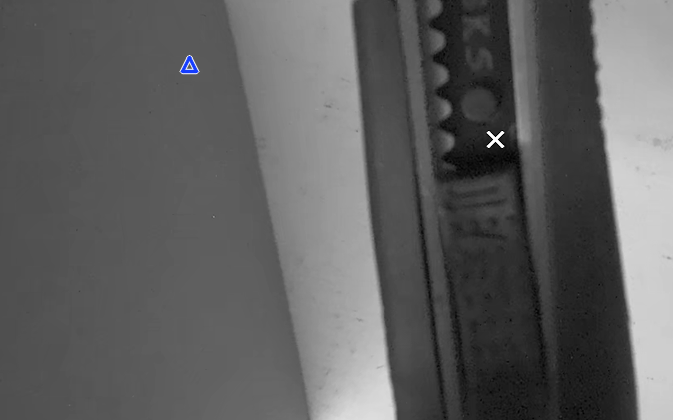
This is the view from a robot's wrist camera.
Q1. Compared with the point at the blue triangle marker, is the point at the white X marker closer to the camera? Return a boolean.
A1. true

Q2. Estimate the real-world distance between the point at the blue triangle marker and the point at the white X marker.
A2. 9.3 inches

